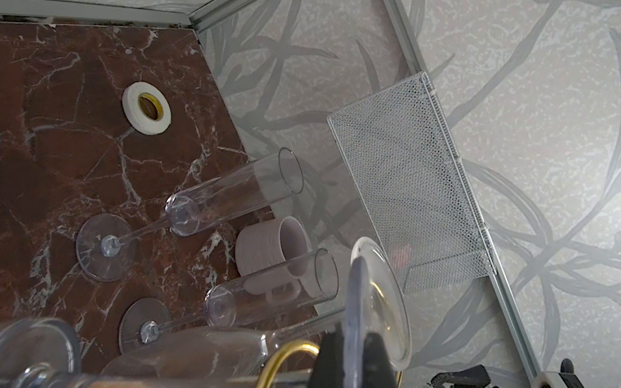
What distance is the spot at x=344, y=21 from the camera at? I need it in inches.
about 27.2 inches

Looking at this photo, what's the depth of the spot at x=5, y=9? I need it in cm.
about 45.2 centimetres

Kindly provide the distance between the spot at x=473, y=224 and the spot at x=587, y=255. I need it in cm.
about 22.5 centimetres

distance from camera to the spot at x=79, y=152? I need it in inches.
about 18.6 inches

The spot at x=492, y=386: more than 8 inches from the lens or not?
yep

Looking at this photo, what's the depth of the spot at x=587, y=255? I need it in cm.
about 69.2 centimetres

